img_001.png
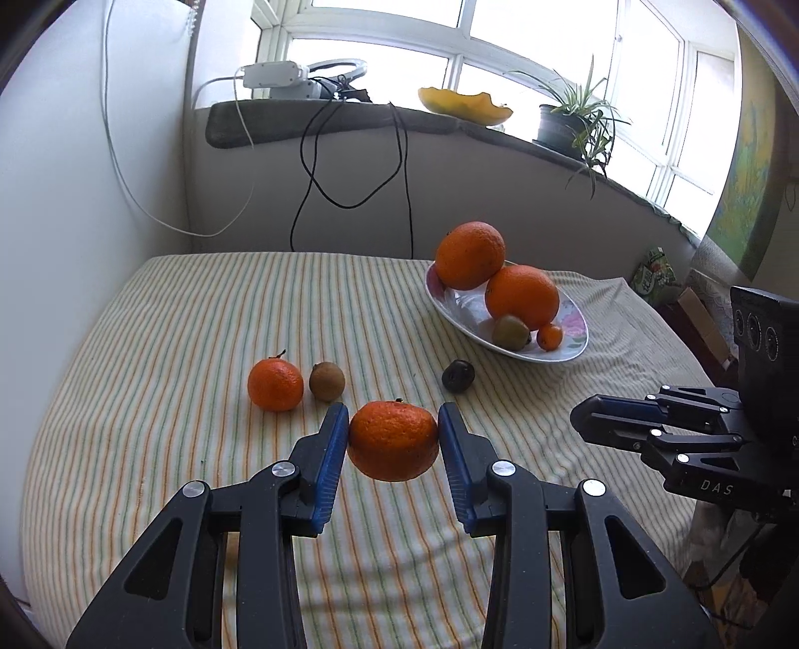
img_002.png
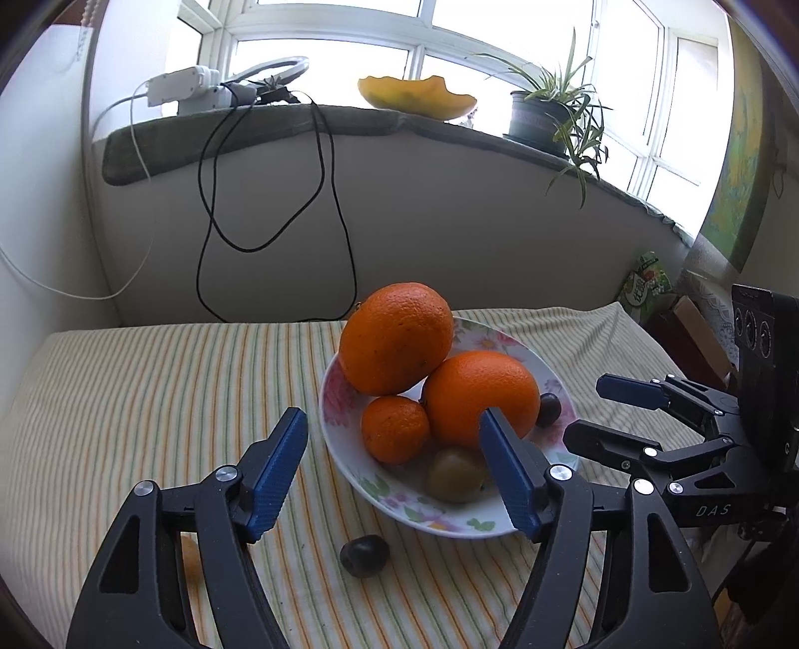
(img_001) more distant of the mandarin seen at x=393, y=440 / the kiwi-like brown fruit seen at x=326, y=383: The kiwi-like brown fruit
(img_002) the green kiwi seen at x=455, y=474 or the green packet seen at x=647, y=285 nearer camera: The green kiwi
